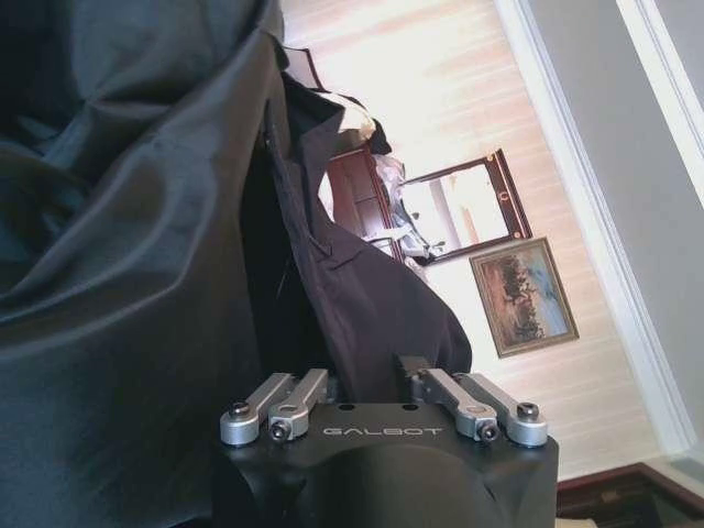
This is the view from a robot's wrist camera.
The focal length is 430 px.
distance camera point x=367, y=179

313.3 cm

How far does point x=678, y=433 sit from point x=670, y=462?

24.4 cm

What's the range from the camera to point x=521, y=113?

355.5 cm

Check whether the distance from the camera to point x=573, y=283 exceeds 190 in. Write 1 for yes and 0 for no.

0

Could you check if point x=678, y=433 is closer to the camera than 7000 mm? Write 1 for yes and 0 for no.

1

